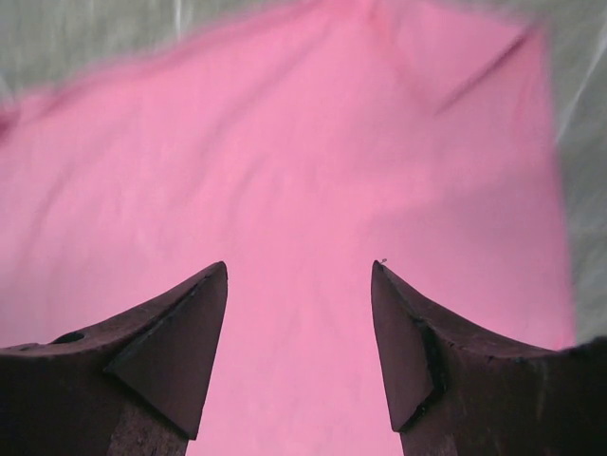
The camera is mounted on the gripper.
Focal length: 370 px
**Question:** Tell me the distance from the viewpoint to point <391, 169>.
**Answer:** 26.2 cm.

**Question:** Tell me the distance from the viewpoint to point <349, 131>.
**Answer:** 26.4 cm.

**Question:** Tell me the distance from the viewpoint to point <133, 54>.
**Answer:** 29.3 cm.

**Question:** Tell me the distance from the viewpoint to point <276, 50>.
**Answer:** 26.7 cm.

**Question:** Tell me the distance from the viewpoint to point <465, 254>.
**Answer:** 25.9 cm.

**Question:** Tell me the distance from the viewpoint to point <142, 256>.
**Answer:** 31.9 cm.

